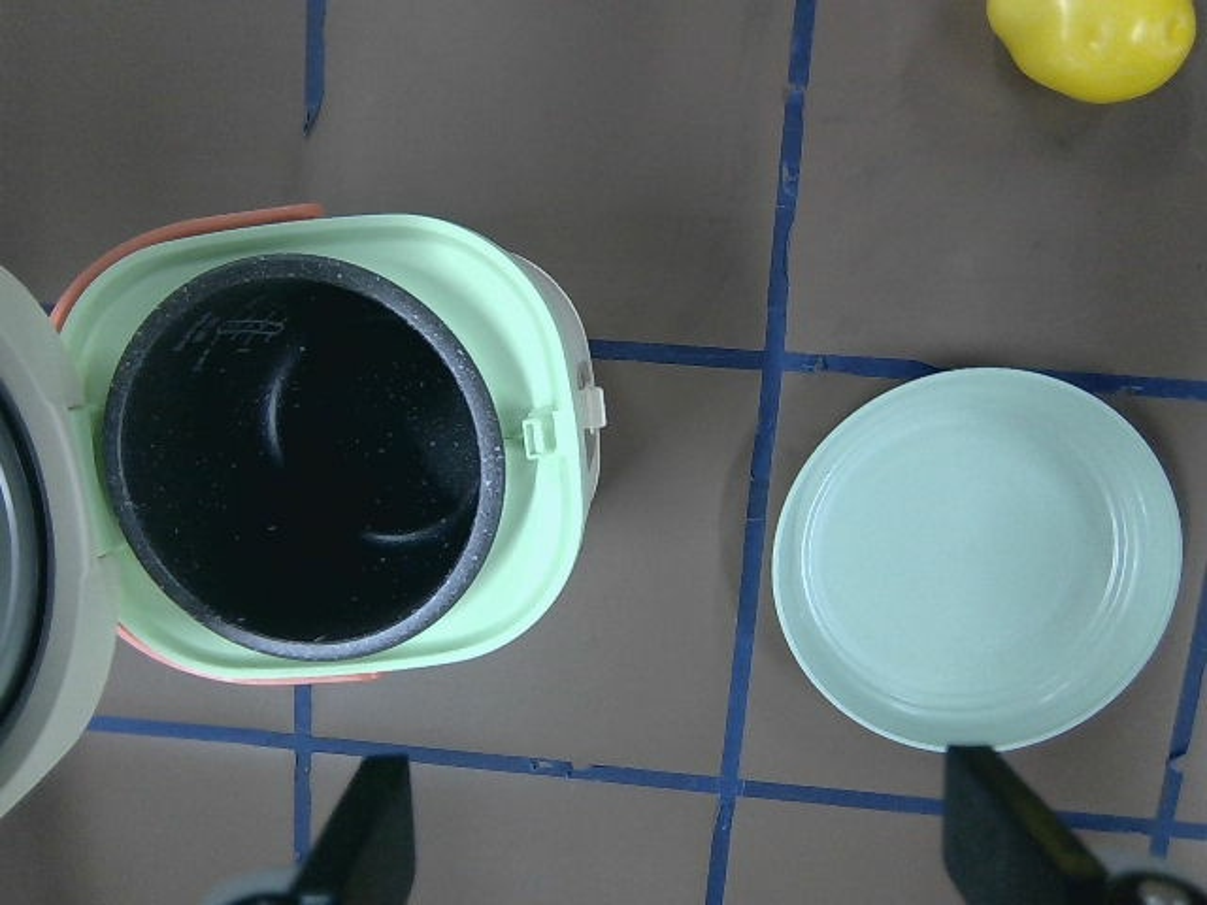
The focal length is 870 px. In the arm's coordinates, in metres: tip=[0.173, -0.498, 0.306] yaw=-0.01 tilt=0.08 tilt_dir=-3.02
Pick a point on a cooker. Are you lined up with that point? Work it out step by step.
Cooker: at (323, 464)
Where the gripper would land: (680, 500)
Gap right in the image ~ -0.162 m
Gap up in the image ~ 0.030 m
Image right, in the arm's axes = (cos(yaw), sin(yaw)) = (cos(-0.01), sin(-0.01)) = (1.000, -0.010)
Image up, in the arm's axes = (-sin(yaw), cos(yaw)) = (0.010, 1.000)
Move = gap right * image right + gap up * image up = -0.162 * (1.000, -0.010) + 0.030 * (0.010, 1.000) = (-0.162, 0.032) m
Target = tip + move = (0.173, -0.498) + (-0.162, 0.032) = (0.011, -0.466) m
Length of the move = sqrt((-0.162)**2 + 0.032**2) = 0.165 m
Lined up (within 0.02 m)? 0.165 >= 0.02, so no
